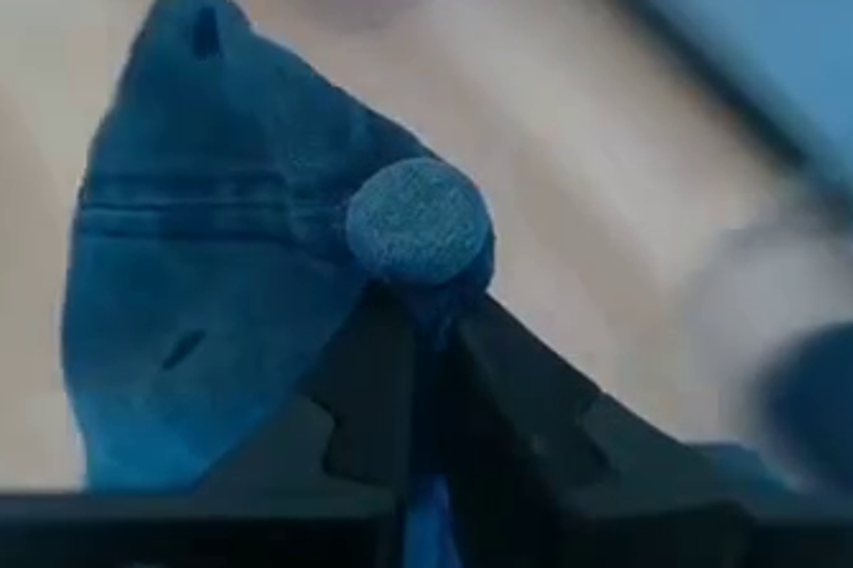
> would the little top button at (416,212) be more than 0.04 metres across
nope
